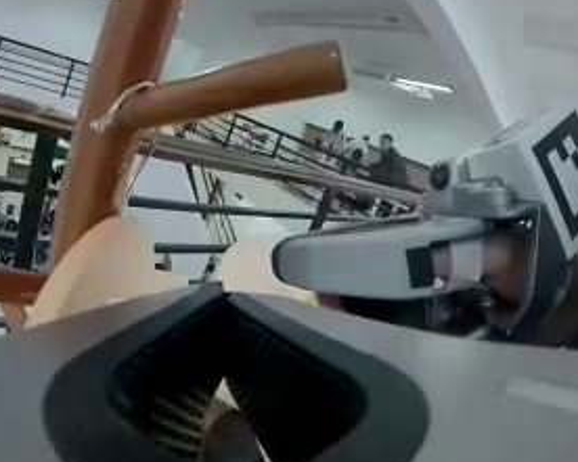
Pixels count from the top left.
Prompt: Give an estimate of the distance between the spot at pixel (36, 109) and the spot at pixel (457, 30). [metres] Digits only.
Response: 2.61

Prompt: Of the two, the spot at pixel (453, 44) and the spot at pixel (36, 109), which one is farther back?
Response: spot at pixel (453, 44)

Prompt: depth from camera for the spot at pixel (457, 30)
[metres] Digits only.
Response: 1.94

Prompt: How far is it from the spot at pixel (38, 185) over to the spot at pixel (453, 44) in metres? Digits only.
Response: 2.84

